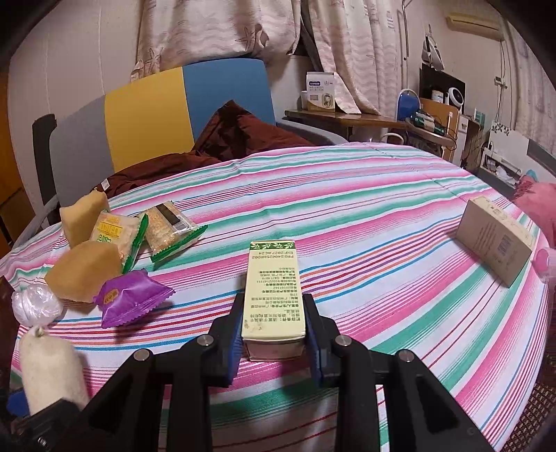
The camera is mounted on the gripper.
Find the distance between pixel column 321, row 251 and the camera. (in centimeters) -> Roughly 18.1 centimeters
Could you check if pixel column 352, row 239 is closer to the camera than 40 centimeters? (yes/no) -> Yes
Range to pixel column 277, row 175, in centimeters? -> Roughly 31.9 centimeters
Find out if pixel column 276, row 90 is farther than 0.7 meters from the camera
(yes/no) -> Yes
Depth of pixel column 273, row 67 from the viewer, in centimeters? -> Roughly 94.8 centimeters
